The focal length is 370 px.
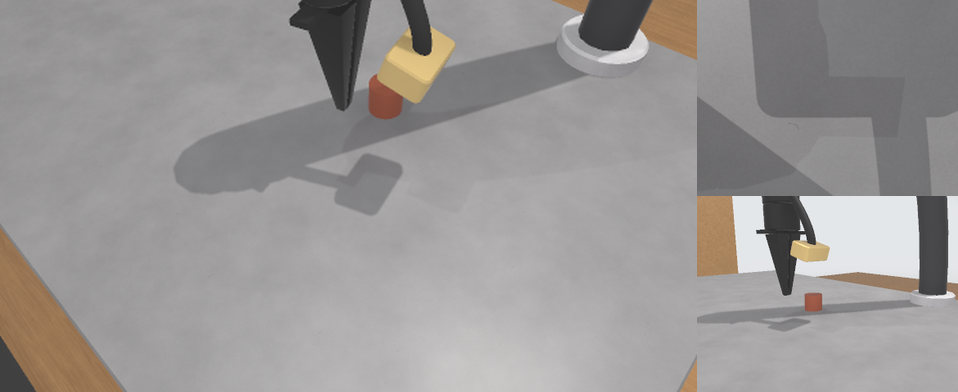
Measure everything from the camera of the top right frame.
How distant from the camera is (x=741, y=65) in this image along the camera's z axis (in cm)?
10.1

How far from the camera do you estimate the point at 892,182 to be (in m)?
0.121

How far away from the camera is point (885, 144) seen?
117 millimetres

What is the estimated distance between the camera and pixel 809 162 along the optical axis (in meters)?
0.114

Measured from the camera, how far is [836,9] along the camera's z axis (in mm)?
102

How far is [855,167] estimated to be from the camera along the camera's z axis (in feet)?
0.385

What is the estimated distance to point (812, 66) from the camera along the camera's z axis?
10.5 cm

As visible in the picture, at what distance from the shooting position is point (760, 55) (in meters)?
0.102

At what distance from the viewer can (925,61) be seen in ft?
0.364
